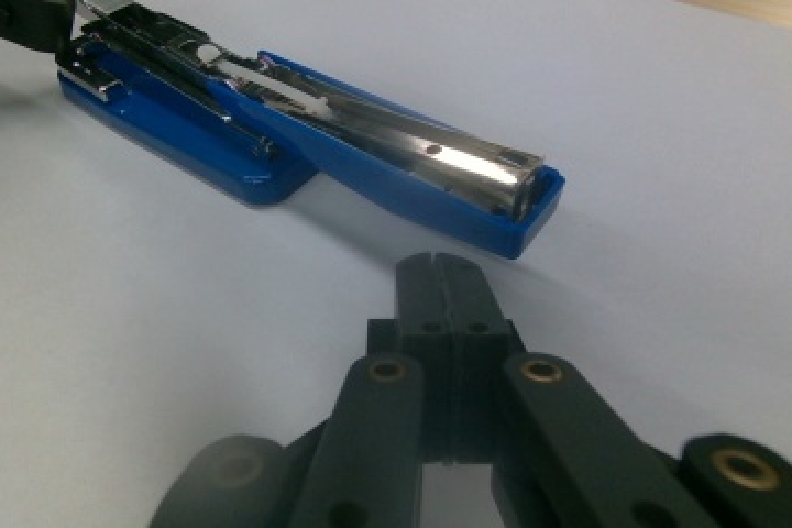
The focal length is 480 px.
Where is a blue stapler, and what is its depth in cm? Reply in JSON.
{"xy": [254, 119], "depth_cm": 15.3}
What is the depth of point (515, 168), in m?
0.112
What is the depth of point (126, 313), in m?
0.139
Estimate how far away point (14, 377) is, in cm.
12.9
